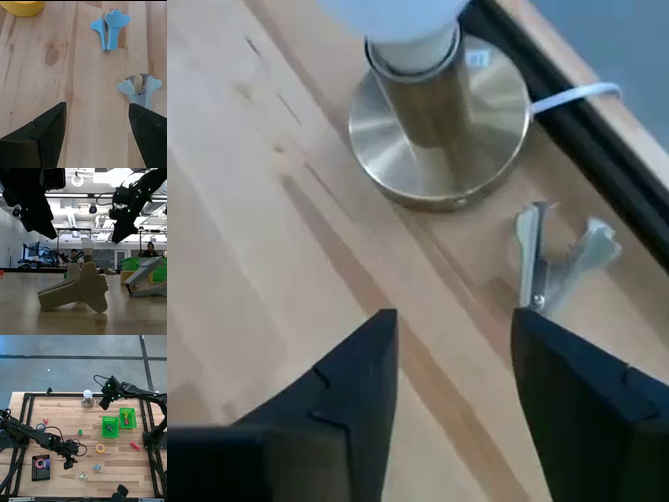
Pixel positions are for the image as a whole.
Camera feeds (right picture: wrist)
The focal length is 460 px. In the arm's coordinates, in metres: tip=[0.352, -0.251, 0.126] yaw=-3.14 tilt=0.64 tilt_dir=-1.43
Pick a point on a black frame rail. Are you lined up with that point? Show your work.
Black frame rail: pixel (665, 218)
Where the gripper would land, going straight down: (466, 354)
Offset right in the picture ≈ 0.099 m
Offset up in the picture ≈ 0.063 m
Picture right, in the arm's axes = (cos(yaw), sin(yaw)) = (cos(-3.14), sin(-3.14)) = (-1.000, -0.002)
Picture up, in the arm's axes = (-sin(yaw), cos(yaw)) = (0.002, -1.000)
Move = offset right × picture right + offset up × picture up = 0.099 × (-1.000, -0.002) + 0.063 × (0.002, -1.000) = (-0.099, -0.063) m
Goal = tip + move = (0.352, -0.251) + (-0.099, -0.063) = (0.253, -0.314) m
Distance to move = √((-0.099)² + (-0.063)²) = 0.117 m
Lined up (within 0.02 m)? 0.117 ≥ 0.02, so no
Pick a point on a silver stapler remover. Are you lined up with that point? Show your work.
Silver stapler remover: pixel (591, 249)
Where the gripper would land, going straight down: (466, 354)
Offset right in the picture ≈ 0.061 m
Offset up in the picture ≈ 0.046 m
Picture right, in the arm's axes = (cos(yaw), sin(yaw)) = (cos(-3.14), sin(-3.14)) = (-1.000, -0.002)
Picture up, in the arm's axes = (-sin(yaw), cos(yaw)) = (0.002, -1.000)
Move = offset right × picture right + offset up × picture up = 0.061 × (-1.000, -0.002) + 0.046 × (0.002, -1.000) = (-0.061, -0.046) m
Goal = tip + move = (0.352, -0.251) + (-0.061, -0.046) = (0.291, -0.297) m
Distance to move = √((-0.061)² + (-0.046)²) = 0.076 m
Lined up (within 0.02 m)? 0.076 ≥ 0.02, so no
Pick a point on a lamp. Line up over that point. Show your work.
Lamp: pixel (437, 127)
Where the gripper would land, going straight down: (466, 354)
Offset right in the picture ≈ -0.010 m
Offset up in the picture ≈ 0.106 m
Picture right, in the arm's axes = (cos(yaw), sin(yaw)) = (cos(-3.14), sin(-3.14)) = (-1.000, -0.002)
Picture up, in the arm's axes = (-sin(yaw), cos(yaw)) = (0.002, -1.000)
Move = offset right × picture right + offset up × picture up = -0.010 × (-1.000, -0.002) + 0.106 × (0.002, -1.000) = (0.010, -0.106) m
Goal = tip + move = (0.352, -0.251) + (0.010, -0.106) = (0.362, -0.357) m
Distance to move = √(0.010² + (-0.106)²) = 0.106 m
Lined up before moving (within 0.02 m)? 0.106 ≥ 0.02, so no
